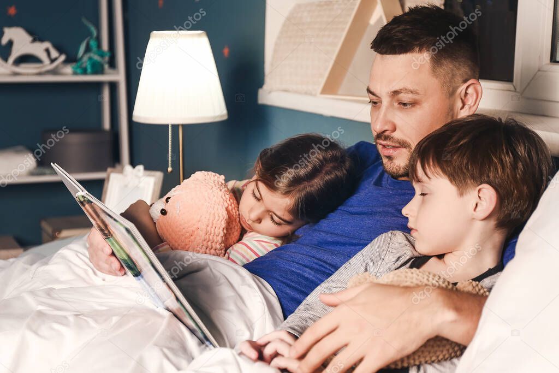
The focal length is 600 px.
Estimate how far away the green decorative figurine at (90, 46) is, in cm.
283.8
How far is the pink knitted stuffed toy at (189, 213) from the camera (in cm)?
150.1
